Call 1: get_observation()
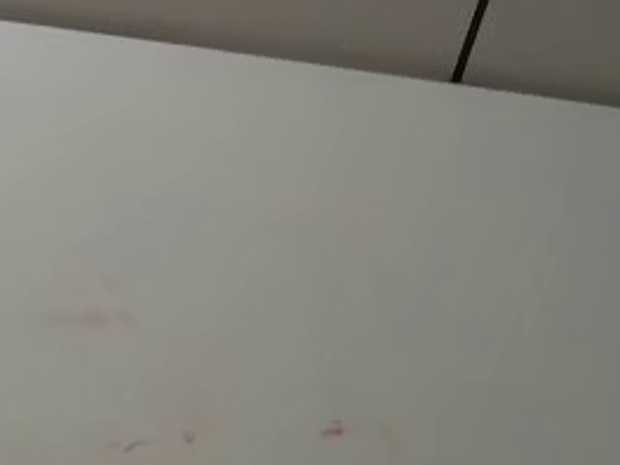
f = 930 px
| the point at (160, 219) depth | 348 mm |
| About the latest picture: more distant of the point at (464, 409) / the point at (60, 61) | the point at (60, 61) |
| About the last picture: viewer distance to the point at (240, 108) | 415 mm |
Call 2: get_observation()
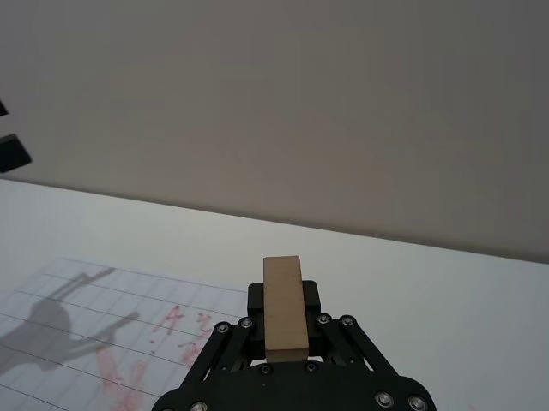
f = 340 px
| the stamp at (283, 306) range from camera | 146 mm |
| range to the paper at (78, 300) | 357 mm |
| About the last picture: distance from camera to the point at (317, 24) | 306 mm |
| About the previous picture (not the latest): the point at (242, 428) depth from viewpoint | 283 mm |
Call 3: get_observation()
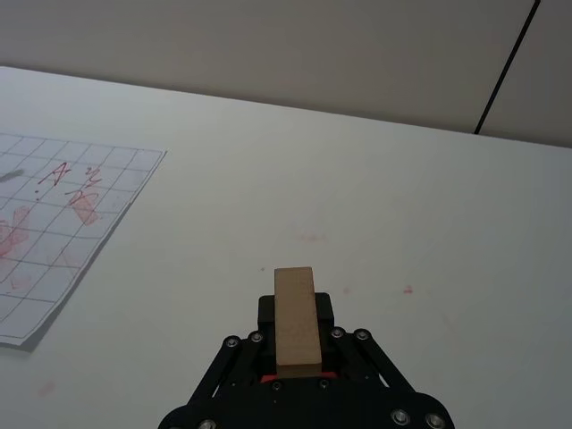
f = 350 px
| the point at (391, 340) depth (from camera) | 244 mm |
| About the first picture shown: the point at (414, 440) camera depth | 297 mm |
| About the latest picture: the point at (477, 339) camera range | 247 mm |
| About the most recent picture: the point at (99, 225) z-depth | 303 mm |
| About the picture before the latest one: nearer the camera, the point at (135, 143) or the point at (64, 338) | the point at (64, 338) |
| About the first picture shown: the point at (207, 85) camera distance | 424 mm |
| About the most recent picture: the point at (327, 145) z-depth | 382 mm |
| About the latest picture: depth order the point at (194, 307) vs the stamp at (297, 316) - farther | the point at (194, 307) |
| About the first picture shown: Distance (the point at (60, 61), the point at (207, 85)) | 68 mm |
